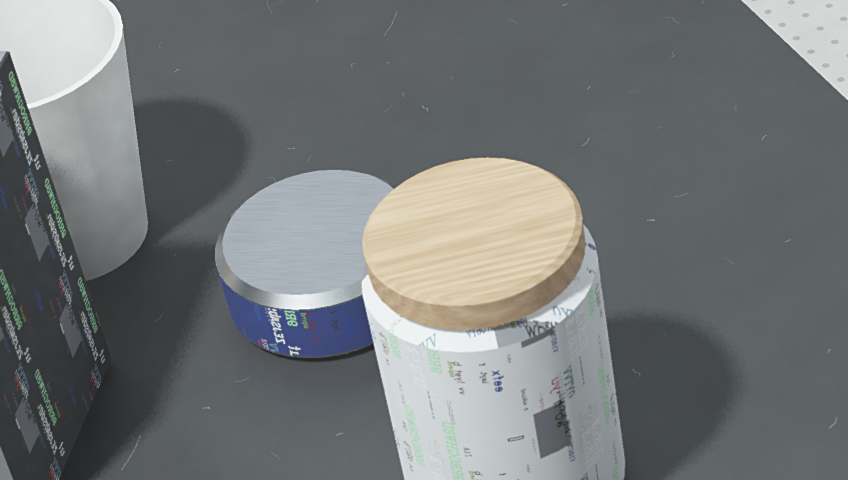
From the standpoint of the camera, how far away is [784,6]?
8.723 ft

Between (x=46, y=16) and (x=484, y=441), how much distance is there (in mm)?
313

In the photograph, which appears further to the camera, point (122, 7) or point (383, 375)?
point (122, 7)

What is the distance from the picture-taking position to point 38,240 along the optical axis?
882 millimetres

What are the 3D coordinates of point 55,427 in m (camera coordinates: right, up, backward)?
(-0.144, -0.073, -0.903)

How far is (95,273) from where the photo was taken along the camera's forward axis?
99.5 centimetres

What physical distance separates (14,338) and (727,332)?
10.92 inches

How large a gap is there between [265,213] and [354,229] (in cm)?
4.1

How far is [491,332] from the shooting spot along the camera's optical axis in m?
0.769

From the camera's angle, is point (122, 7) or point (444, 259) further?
point (122, 7)

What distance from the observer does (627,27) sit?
3.528 feet

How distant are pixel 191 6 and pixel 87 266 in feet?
0.655

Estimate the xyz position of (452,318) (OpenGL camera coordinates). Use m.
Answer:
(0.009, -0.026, -0.765)

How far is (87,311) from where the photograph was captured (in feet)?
3.051

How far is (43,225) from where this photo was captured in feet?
2.907

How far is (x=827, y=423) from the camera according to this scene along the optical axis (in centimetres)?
87.0
